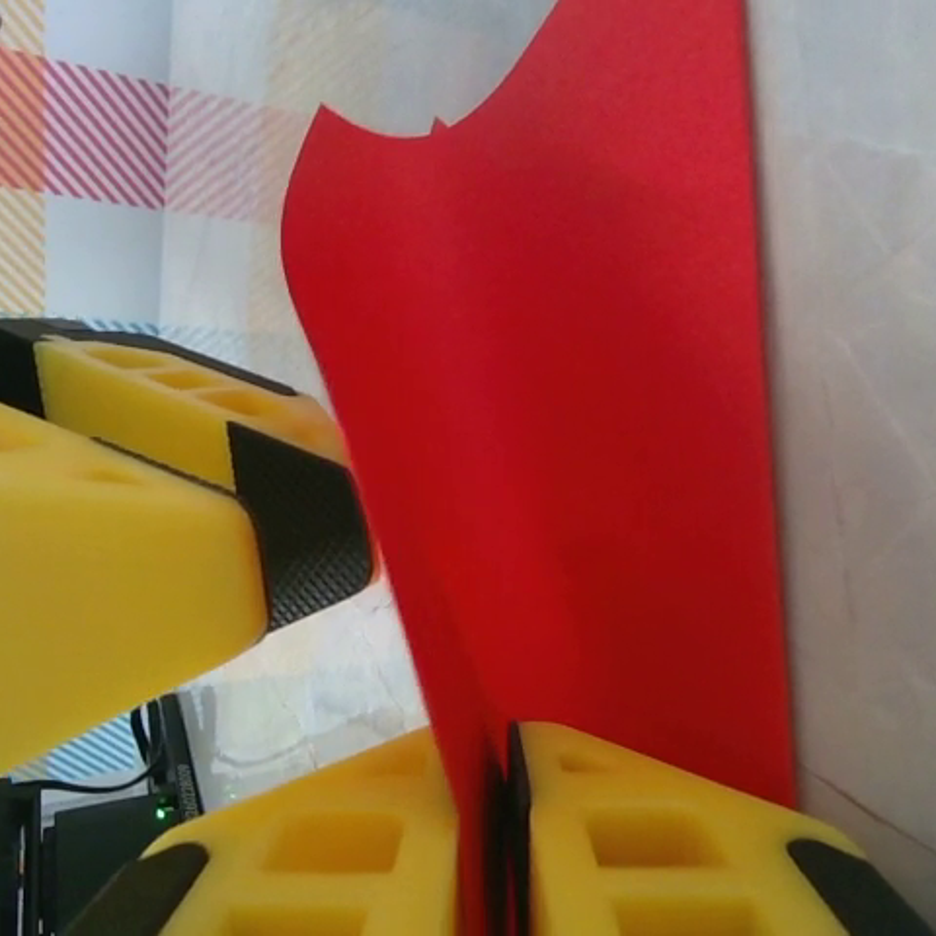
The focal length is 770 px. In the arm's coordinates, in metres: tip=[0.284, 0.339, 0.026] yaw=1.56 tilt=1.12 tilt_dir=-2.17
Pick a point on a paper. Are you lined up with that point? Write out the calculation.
Paper: at (589, 392)
Spot straight below the gripper: (494, 759)
Gap right in the image ≈ 0.001 m
Gap up in the image ≈ 0.046 m
Image right, in the arm's axes = (cos(yaw), sin(yaw)) = (cos(1.56), sin(1.56)) = (0.011, 1.000)
Image up, in the arm's axes = (-sin(yaw), cos(yaw)) = (-1.000, 0.011)
Move = gap right × image right + gap up × image up = 0.001 × (0.011, 1.000) + 0.046 × (-1.000, 0.011) = (-0.046, 0.002) m
Target = tip + move = (0.284, 0.339) + (-0.046, 0.002) = (0.238, 0.341) m
Length of the move = √((-0.046)² + 0.002²) = 0.046 m
Lined up (within 0.02 m)? 0.046 ≥ 0.02, so no
